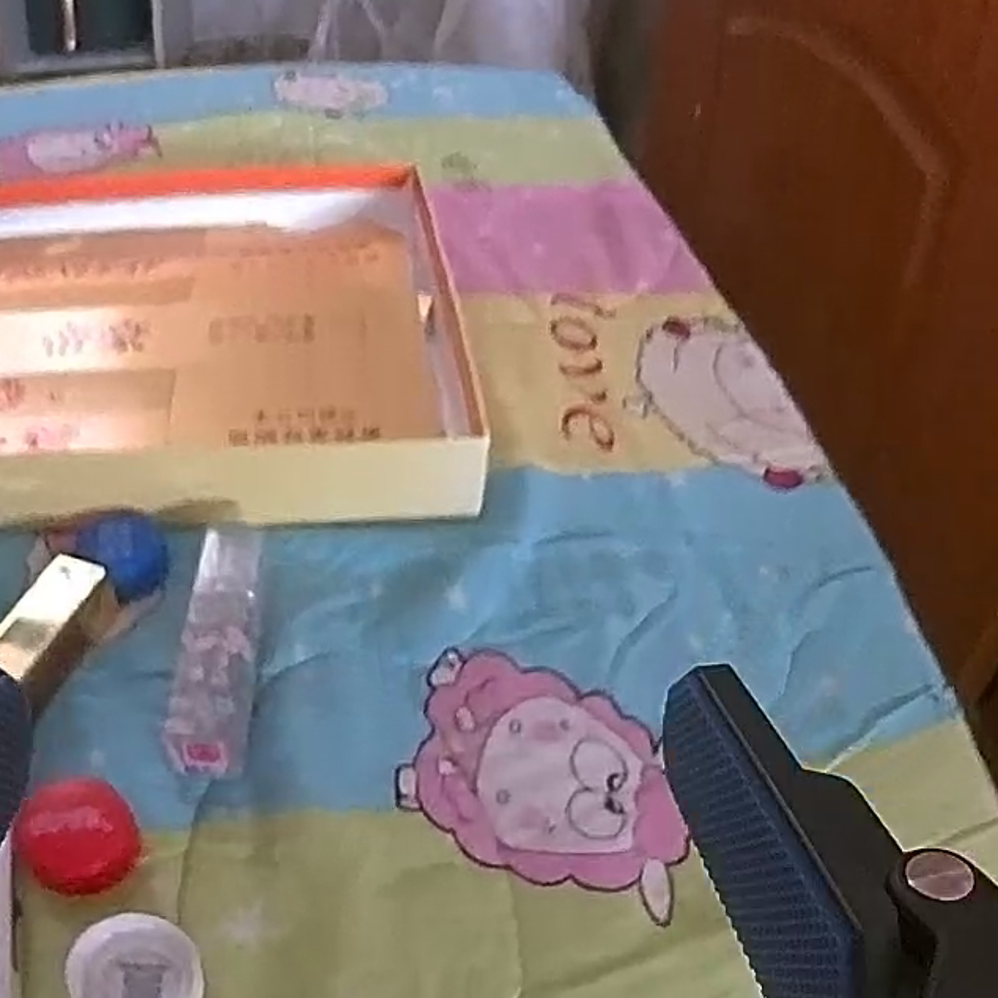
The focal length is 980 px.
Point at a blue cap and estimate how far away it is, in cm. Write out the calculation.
Pixel: (125, 547)
Opposite edges: (95, 519), (163, 587)
Span in the image = √((163 - 95)² + (587 - 519)²) = 96 px
True span ≈ 3.1 cm
Depth = focal length × true span / span in the image = 980 × 3.1 / 96 = 31.6 cm
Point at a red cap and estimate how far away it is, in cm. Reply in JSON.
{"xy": [79, 833], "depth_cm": 21.6}
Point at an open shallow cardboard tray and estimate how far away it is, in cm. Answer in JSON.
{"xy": [92, 474], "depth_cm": 30.5}
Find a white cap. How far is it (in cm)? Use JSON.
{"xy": [134, 973], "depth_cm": 18.9}
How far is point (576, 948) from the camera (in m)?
0.202
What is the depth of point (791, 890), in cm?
7.7
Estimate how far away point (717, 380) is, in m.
0.393
